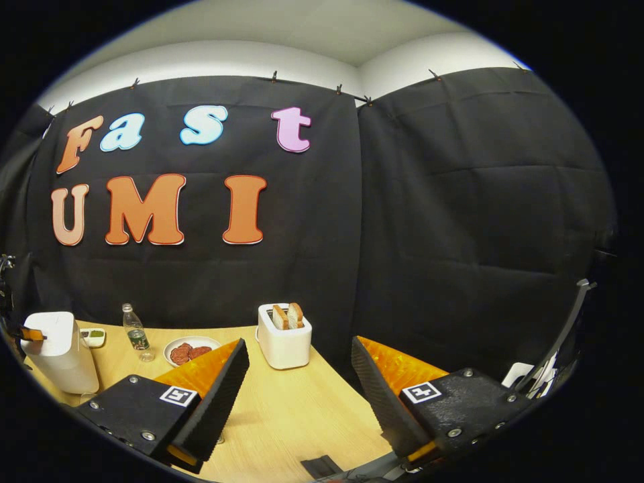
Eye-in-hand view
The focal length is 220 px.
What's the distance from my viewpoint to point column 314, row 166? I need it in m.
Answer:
0.914 m.
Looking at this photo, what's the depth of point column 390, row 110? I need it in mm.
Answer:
876 mm.
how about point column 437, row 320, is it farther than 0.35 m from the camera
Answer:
Yes.
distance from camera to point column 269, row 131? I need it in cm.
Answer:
80.6 cm.
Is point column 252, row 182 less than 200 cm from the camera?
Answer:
Yes.
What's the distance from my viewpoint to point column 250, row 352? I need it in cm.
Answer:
55.7 cm.
